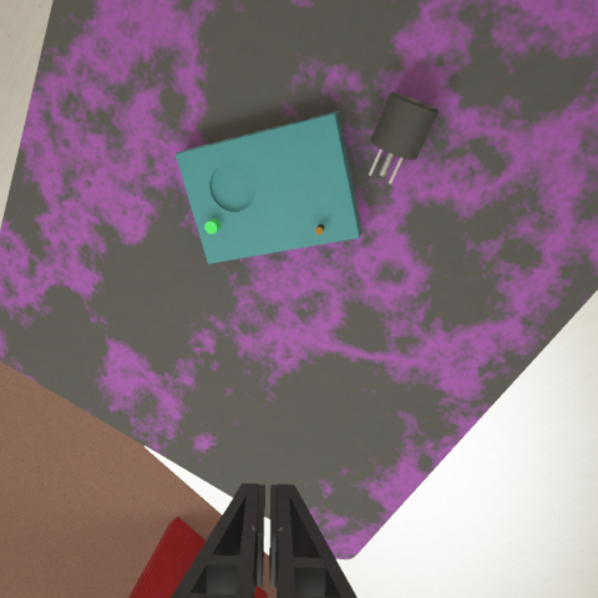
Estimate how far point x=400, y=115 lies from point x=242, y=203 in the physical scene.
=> 0.114 m
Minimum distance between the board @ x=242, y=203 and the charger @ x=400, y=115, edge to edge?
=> 0.013 m
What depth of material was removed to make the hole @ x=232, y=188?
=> 0.003 m
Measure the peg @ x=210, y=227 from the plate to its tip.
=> 0.007 m
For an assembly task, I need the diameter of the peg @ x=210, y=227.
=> 0.009 m
